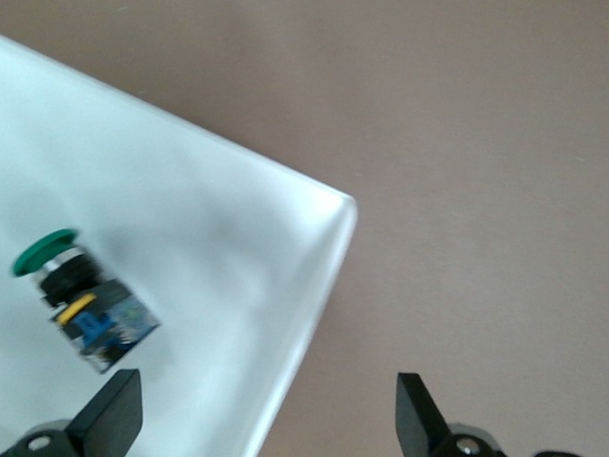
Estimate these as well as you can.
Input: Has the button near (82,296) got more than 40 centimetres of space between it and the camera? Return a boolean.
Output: false
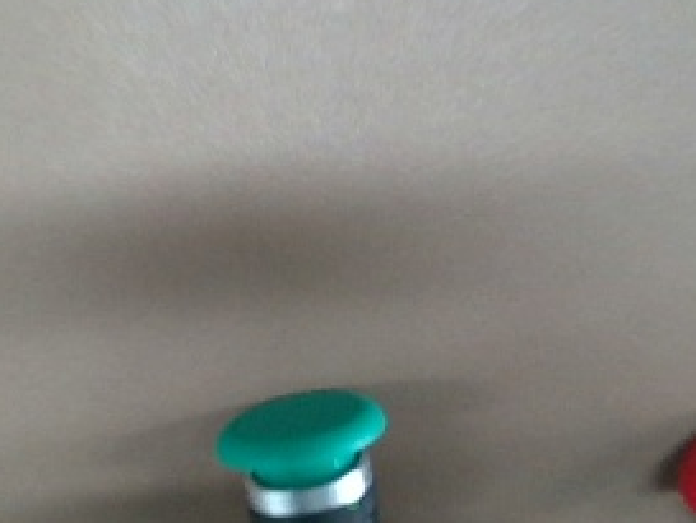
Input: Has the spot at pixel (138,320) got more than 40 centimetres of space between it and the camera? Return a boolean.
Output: false
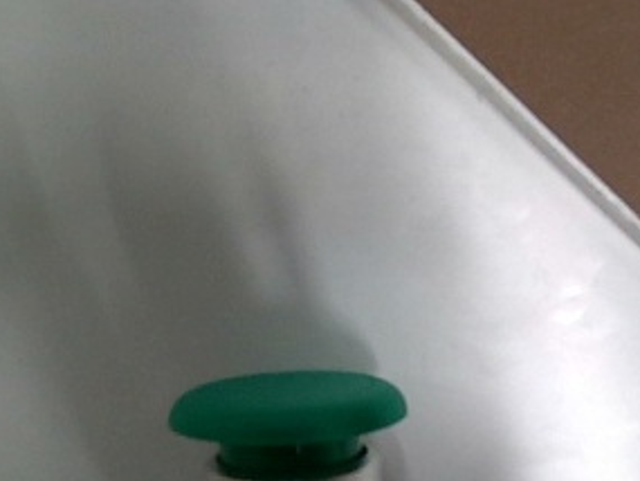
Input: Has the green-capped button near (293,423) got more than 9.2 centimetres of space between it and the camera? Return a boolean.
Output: true
